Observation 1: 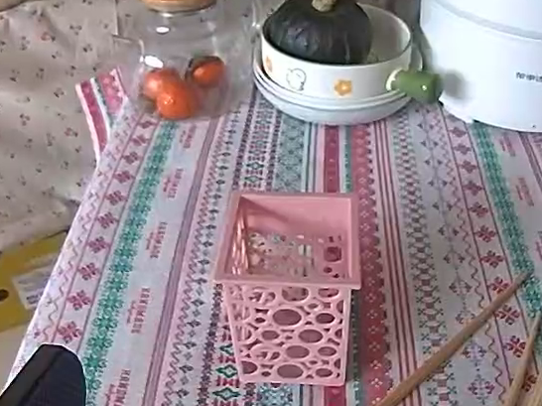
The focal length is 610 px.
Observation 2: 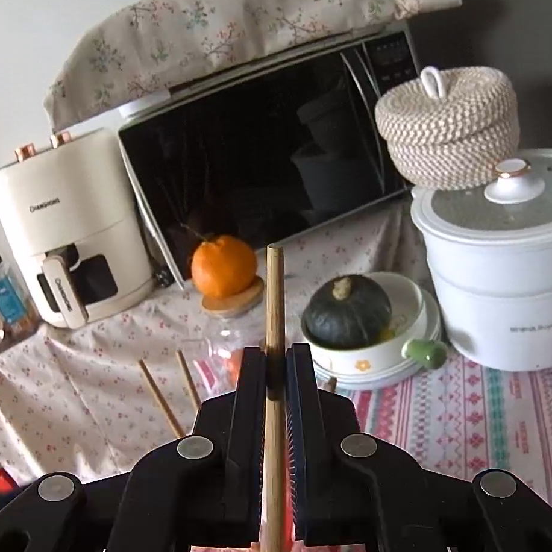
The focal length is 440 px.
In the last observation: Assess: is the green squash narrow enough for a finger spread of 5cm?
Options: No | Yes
No
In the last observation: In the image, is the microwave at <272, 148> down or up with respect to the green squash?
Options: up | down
up
